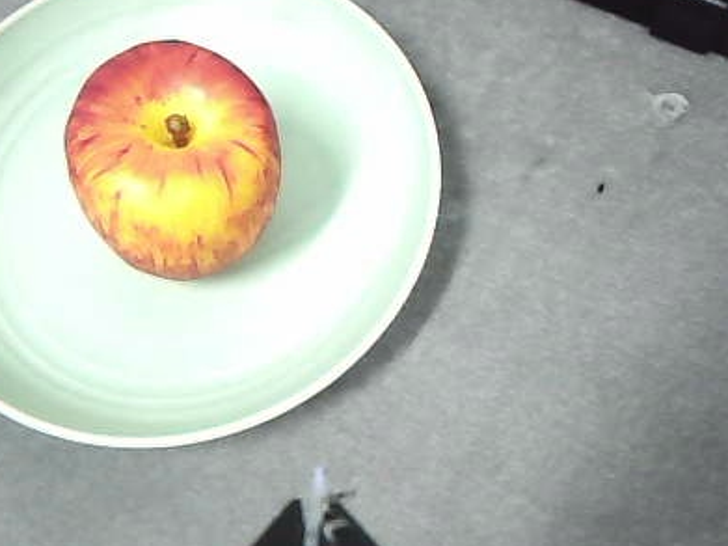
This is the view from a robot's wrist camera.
**If a list named the pale green plate at <88, 349> as the compact one and the apple as the bulky one, would the list contain an error?**
yes

**At the same distance, could all of the pale green plate at <88, 349> be captured in a frame sized to just contain the apple?**
no

**Would the apple mostly fit inside a crop of the image's left half?**
yes

